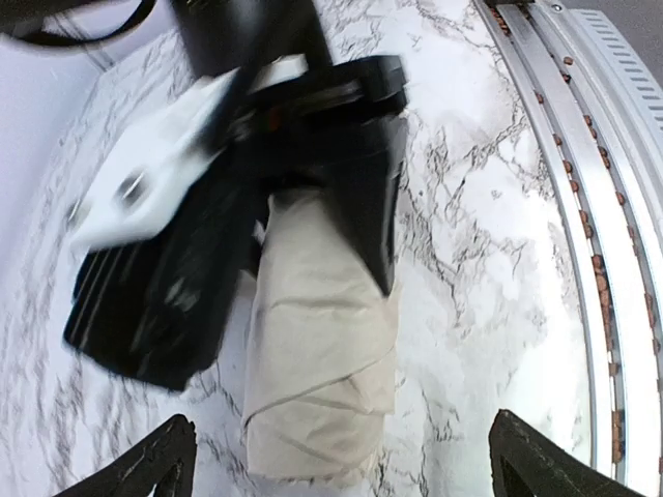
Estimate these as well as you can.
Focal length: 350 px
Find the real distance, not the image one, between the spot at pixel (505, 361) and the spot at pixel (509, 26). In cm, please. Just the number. 27.7
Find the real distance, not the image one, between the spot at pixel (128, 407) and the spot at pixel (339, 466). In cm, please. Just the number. 19.2
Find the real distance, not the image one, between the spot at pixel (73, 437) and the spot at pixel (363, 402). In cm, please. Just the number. 29.1
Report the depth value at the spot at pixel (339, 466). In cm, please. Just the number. 11.3
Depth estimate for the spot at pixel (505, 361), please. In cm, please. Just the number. 15.1
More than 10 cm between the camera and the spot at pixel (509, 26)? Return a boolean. true
